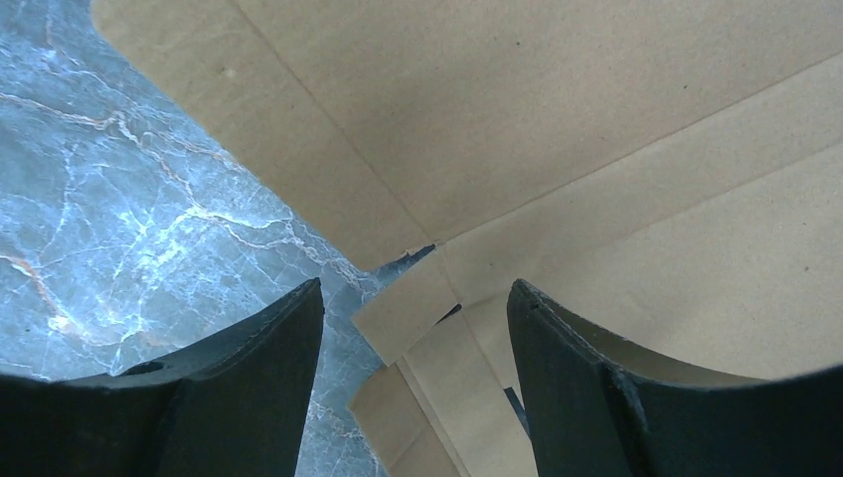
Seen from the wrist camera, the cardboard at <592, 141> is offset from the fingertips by 59 mm to the right.
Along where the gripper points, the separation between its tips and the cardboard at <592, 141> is 33 mm.
